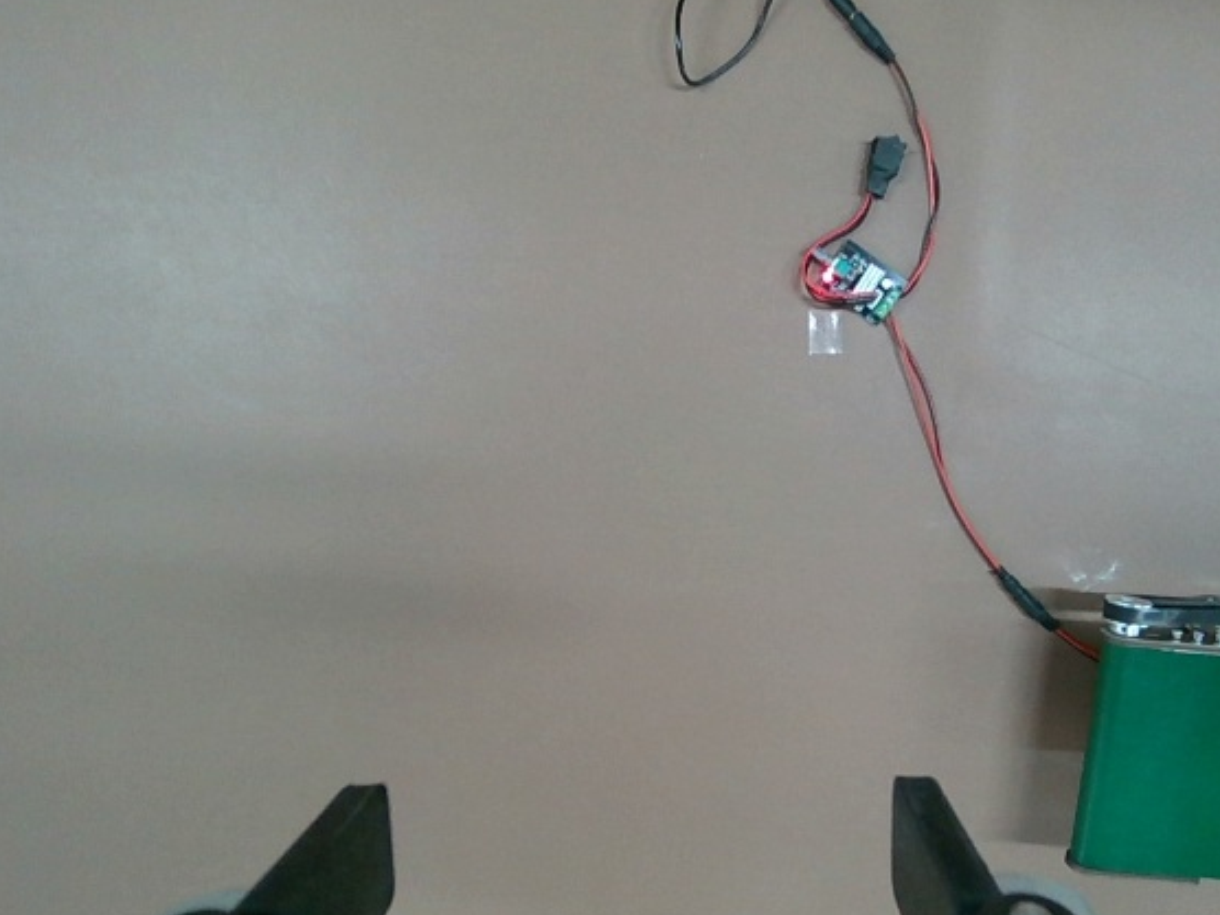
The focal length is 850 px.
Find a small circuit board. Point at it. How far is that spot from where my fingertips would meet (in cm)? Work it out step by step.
Where the fingertips would meet: at (646, 800), depth: about 16.4 cm
Small circuit board: at (856, 273), depth: about 55.7 cm
Ahead = object depth - fingertip depth = 55.7 - 16.4 = 39.3 cm
Right of the fingertips: about 11.3 cm
Down from the fingertips: about -19.7 cm
Total distance = sqrt(ahead^2 + right^2 + down^2) = sqrt(39.3^2 + 11.3^2 + (-19.7)^2) = 45.4 cm
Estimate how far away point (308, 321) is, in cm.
56.2
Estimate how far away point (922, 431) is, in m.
0.577
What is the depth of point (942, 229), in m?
0.562
